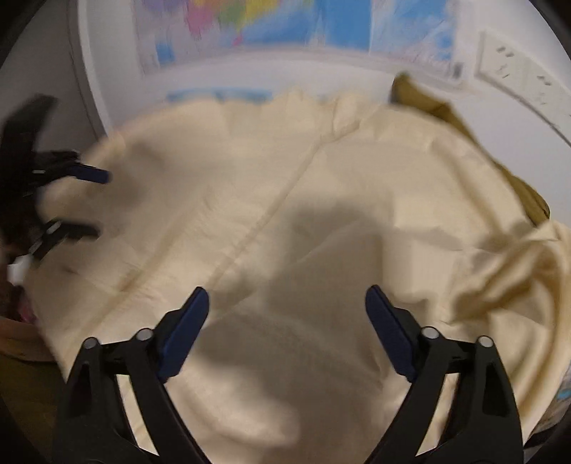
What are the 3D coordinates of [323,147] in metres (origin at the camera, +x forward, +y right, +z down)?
(0.268, 0.048, -0.113)

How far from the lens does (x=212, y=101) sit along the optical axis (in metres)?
0.297

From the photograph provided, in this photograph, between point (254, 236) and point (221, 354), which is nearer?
point (221, 354)

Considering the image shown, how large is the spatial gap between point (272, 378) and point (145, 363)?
0.107 meters

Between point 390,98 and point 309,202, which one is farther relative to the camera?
point 390,98

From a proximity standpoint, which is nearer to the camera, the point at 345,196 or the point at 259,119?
the point at 345,196

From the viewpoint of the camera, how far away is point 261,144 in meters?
0.288

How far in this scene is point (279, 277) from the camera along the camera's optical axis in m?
0.180

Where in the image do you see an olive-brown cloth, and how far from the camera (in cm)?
(439,106), 22.3 cm

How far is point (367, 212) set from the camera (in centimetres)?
20.6

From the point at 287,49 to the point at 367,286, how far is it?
444 millimetres

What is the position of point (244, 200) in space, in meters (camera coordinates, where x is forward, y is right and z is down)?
(0.235, -0.046, -0.037)

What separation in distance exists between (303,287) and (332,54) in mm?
399

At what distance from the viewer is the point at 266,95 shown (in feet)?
1.419

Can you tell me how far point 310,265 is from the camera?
0.183 m

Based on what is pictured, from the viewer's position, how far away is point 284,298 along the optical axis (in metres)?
0.169

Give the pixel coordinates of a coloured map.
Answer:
[285, 25]

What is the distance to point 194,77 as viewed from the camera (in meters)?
0.466

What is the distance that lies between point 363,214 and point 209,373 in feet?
0.643
